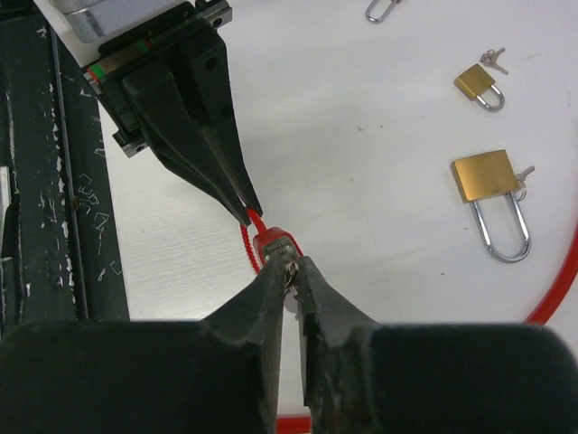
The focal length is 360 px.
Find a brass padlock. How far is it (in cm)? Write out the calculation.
Pixel: (474, 81)
Edge pixels: (464, 72), (501, 108)
Apparent size = √((501 − 464)² + (108 − 72)²) = 52 px
Physical size ≈ 5.9 cm
Depth = focal length × physical size / apparent size = 360 × 5.9 / 52 = 40.8 cm
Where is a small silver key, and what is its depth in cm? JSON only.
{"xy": [489, 59], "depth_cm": 42.1}
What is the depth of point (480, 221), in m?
0.357
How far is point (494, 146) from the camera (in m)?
0.388
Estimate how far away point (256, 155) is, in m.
0.367
